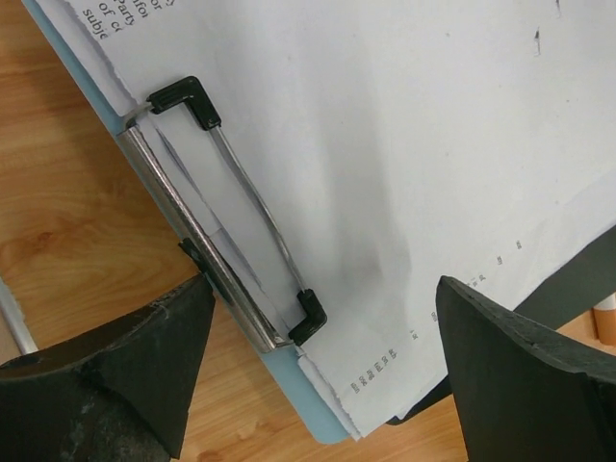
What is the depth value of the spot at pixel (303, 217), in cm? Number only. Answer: 15.3
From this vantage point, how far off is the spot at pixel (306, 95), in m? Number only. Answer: 0.147
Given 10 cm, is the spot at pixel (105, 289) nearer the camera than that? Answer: no
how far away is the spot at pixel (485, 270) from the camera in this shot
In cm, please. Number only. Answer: 19.2
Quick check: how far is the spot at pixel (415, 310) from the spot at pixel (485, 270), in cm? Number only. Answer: 4.2
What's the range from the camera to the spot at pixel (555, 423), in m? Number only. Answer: 0.070
